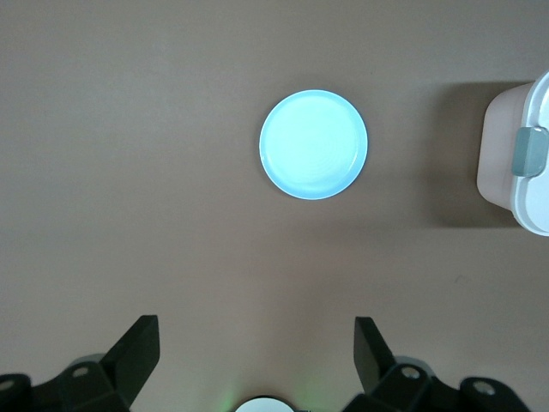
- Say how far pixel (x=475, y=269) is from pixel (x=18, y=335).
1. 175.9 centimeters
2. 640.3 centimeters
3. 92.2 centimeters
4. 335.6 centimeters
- 3
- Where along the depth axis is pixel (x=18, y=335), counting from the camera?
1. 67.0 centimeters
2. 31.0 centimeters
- 1
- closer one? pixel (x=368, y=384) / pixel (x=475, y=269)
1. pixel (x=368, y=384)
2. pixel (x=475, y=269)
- 1
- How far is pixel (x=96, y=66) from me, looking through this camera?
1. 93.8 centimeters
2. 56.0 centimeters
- 2
